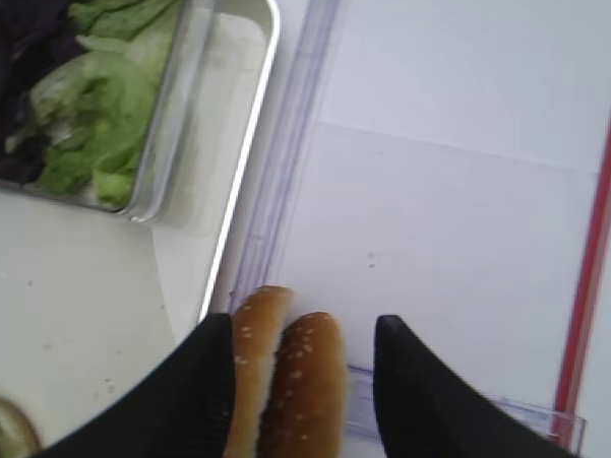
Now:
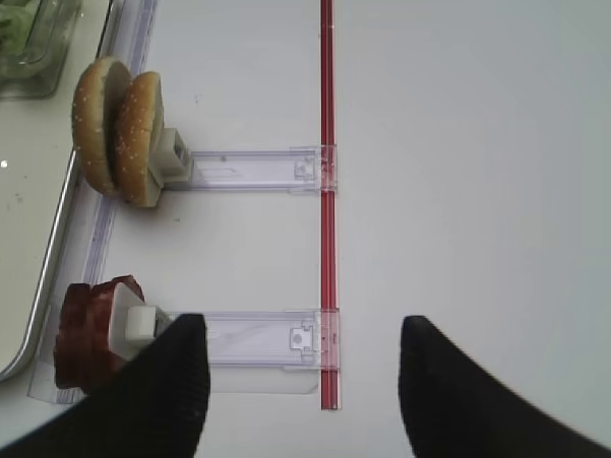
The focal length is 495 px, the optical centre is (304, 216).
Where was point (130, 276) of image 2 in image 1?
out of view
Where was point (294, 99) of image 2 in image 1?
[530, 298]
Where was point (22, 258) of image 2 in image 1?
out of view
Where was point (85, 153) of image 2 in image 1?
out of view
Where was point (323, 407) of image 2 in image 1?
out of view
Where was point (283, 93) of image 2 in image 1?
[513, 284]
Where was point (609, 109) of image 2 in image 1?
out of view
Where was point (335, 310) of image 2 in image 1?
out of view
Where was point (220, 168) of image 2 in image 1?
hidden
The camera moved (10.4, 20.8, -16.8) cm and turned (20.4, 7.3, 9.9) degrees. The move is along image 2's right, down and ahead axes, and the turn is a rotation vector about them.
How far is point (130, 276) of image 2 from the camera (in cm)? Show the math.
Match in image 1: out of view, so can't triangulate
Depth by eye ≈ 30.0 cm
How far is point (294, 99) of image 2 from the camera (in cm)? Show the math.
Match in image 1: (530, 298)
Lens distortion: small
Corrected for the turn = (530, 298) rotated by (-20.4, -7.3, -9.9) degrees = (505, 448)
Shift in y = 448 - 99 = 349 px
Pixels from centre = 448 - 216 = 232 px
Depth = (focal length · move down - pixels from centre · move ahead) / shift = (495 · 20.8 - 232 · (-16.8)) / 349 = (10296 - (-3897.6)) / 349 = 14193.6 / 349 = 40.7 cm
